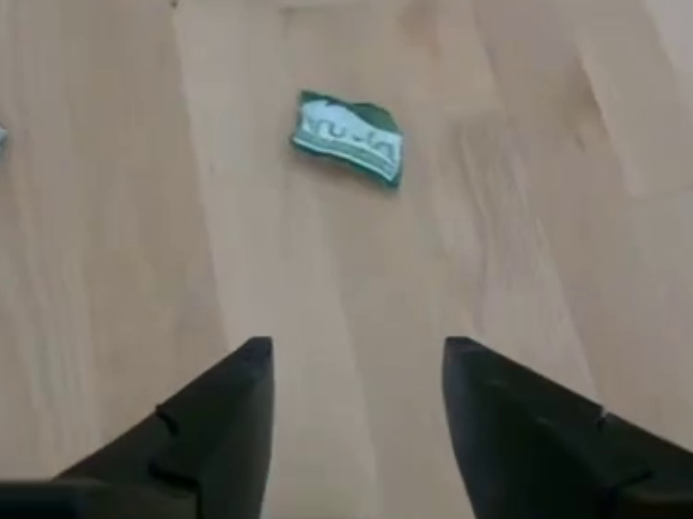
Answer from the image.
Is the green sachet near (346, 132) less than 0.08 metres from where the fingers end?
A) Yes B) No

B

